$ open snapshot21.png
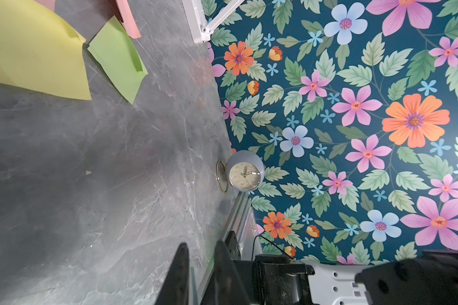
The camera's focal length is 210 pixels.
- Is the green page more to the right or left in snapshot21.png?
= left
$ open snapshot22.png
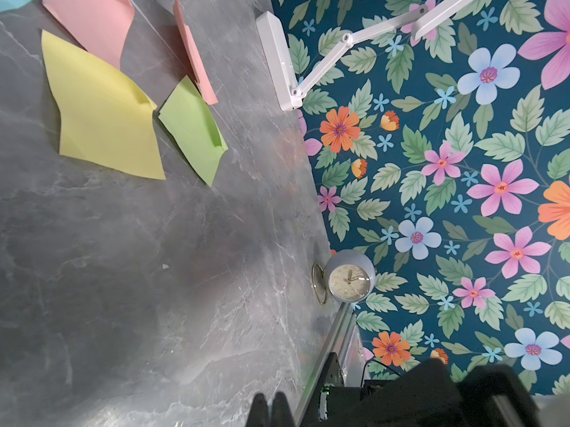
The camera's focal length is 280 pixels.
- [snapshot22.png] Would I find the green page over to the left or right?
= left
